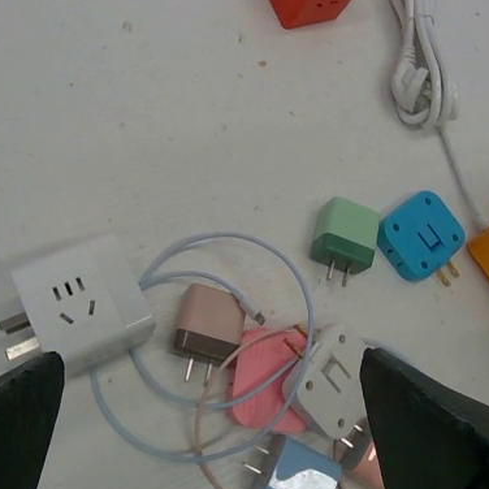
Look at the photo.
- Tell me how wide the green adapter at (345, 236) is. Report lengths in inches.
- 1.8 in
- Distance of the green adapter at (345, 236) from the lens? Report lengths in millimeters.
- 357 mm
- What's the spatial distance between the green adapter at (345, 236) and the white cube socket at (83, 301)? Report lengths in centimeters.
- 18.6 cm
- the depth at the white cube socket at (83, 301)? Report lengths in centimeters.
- 26.3 cm
